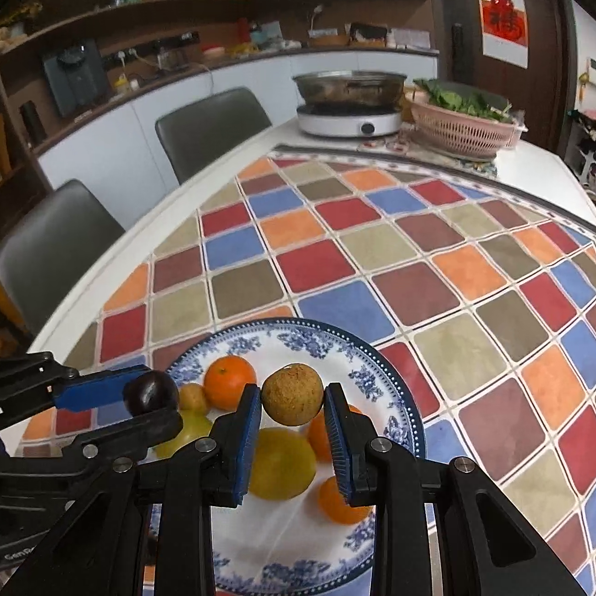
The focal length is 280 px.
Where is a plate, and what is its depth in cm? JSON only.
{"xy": [271, 547], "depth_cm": 14.0}
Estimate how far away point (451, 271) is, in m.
0.260
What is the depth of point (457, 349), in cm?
20.9
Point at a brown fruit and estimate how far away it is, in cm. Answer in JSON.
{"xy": [294, 389], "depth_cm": 11.3}
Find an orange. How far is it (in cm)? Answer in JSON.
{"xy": [228, 375], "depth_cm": 19.2}
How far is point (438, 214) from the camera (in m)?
0.319
